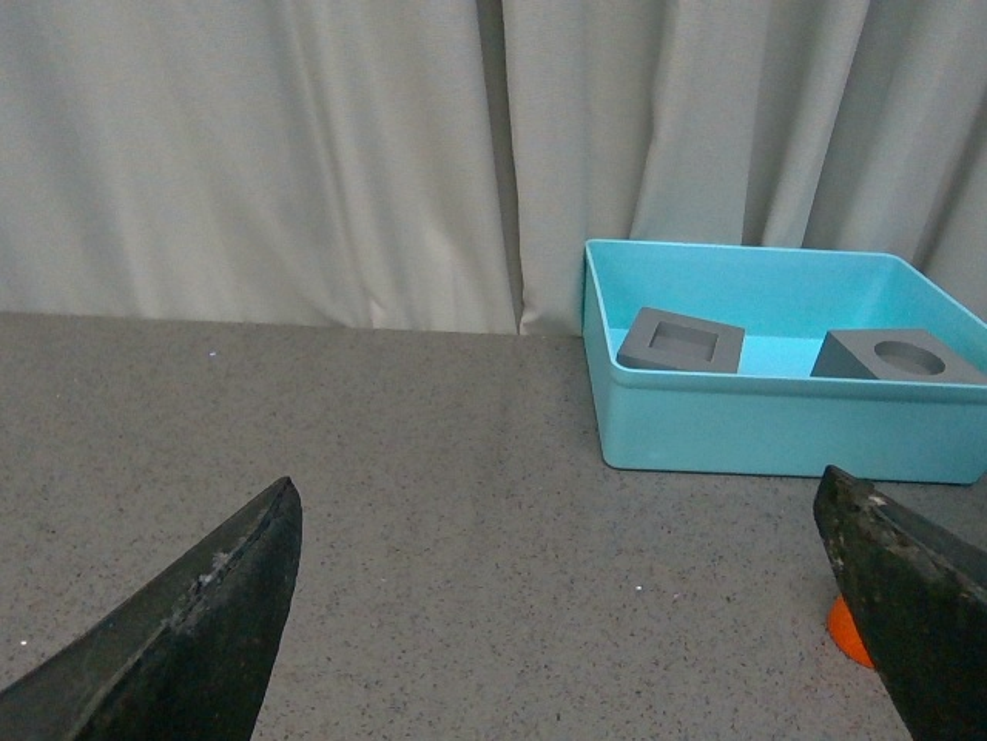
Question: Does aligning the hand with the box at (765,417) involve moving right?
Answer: Yep.

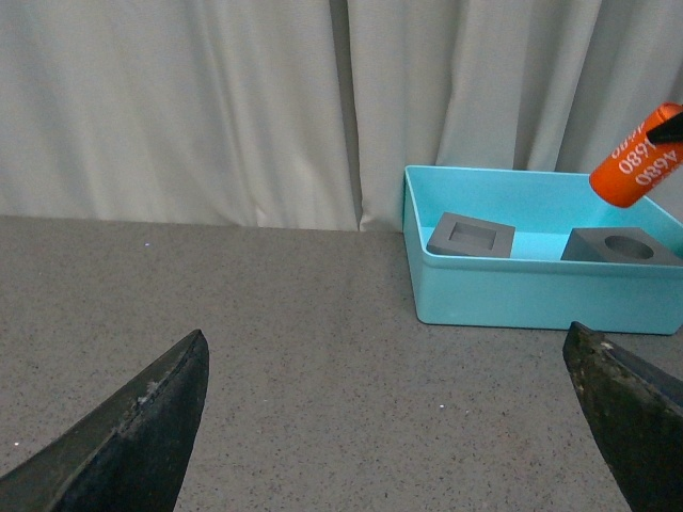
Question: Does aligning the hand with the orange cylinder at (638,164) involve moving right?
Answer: Yep.

